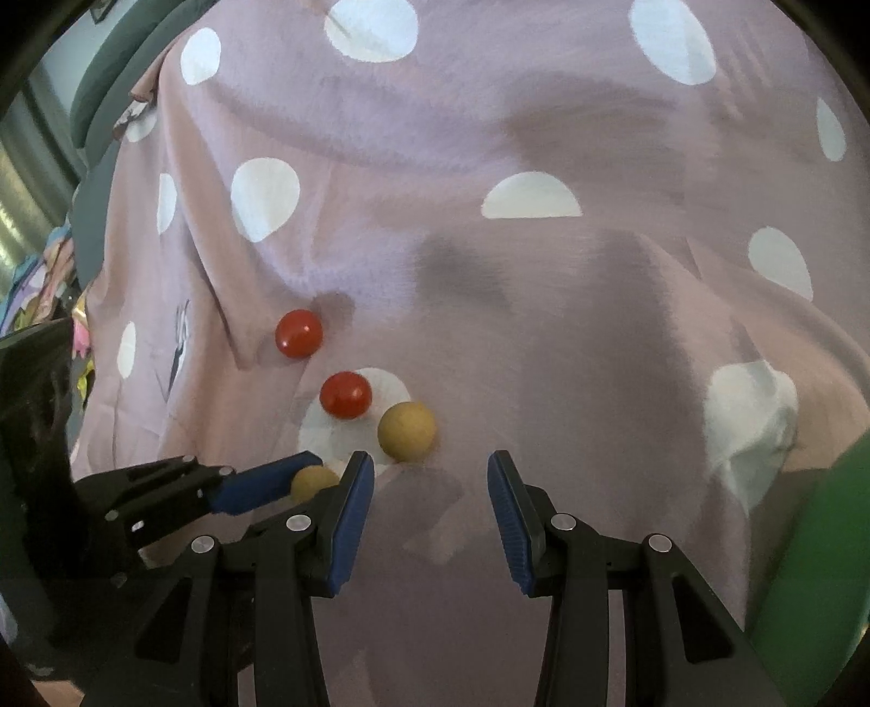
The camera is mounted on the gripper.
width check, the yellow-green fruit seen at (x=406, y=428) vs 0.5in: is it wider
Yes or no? yes
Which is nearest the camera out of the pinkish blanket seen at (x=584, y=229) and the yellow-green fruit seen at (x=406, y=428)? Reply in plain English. The yellow-green fruit sits closer.
